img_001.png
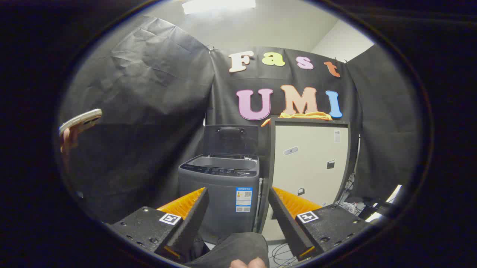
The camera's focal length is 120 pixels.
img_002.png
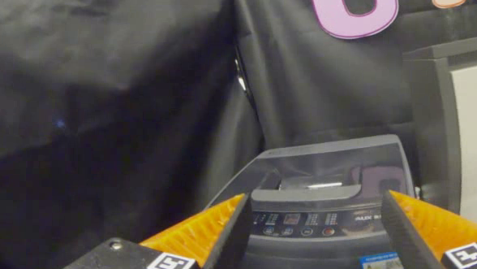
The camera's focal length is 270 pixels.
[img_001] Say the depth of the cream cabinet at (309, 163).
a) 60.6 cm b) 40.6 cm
b)
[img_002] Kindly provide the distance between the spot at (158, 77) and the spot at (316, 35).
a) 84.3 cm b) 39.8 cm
b)
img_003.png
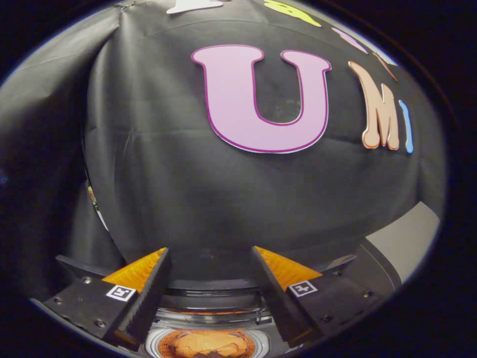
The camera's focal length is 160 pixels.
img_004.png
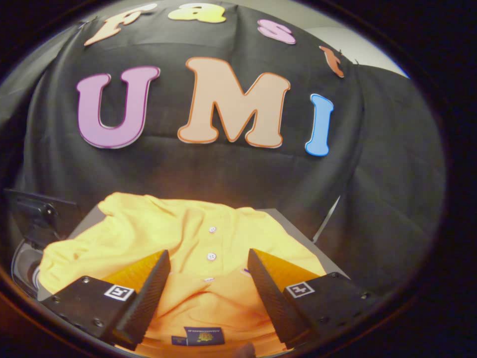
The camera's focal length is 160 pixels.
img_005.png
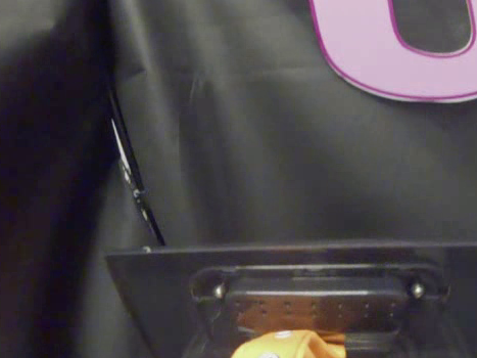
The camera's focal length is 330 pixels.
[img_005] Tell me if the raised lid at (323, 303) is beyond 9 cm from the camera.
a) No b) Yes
b)
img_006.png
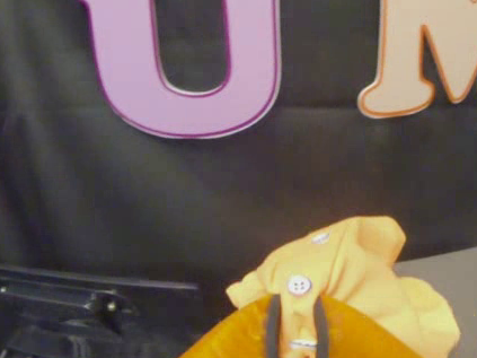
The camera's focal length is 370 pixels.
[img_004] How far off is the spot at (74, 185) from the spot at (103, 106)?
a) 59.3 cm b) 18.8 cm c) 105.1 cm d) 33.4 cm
d)
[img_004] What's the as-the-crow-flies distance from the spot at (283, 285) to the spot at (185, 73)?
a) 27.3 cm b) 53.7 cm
b)
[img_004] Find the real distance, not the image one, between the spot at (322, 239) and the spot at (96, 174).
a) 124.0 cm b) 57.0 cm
a)
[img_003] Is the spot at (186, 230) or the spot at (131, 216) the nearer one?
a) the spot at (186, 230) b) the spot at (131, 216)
b)
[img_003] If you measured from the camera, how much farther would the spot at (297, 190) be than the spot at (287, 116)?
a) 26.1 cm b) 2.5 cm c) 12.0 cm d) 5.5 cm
d)
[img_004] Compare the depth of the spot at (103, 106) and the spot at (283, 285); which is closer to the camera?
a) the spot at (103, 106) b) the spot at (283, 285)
b)
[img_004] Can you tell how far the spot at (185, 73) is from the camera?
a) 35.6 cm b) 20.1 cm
a)
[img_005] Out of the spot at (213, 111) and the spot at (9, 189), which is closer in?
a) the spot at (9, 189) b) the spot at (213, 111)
a)
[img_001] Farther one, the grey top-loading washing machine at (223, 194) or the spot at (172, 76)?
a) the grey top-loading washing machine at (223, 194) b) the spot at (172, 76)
b)
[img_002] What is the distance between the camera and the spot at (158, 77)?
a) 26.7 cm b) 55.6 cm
b)
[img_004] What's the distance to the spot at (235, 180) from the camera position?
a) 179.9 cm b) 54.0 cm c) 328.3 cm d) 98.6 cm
b)
